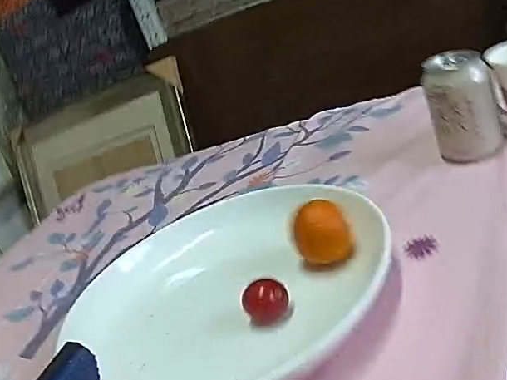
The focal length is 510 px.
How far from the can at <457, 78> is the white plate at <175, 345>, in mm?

I'd say 315 mm.

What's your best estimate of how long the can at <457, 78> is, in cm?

Probably 10.2 cm.

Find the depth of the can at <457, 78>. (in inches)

About 16.6 in.

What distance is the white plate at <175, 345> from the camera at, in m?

0.348 m from the camera.

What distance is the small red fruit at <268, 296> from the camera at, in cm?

Its depth is about 32.7 cm.

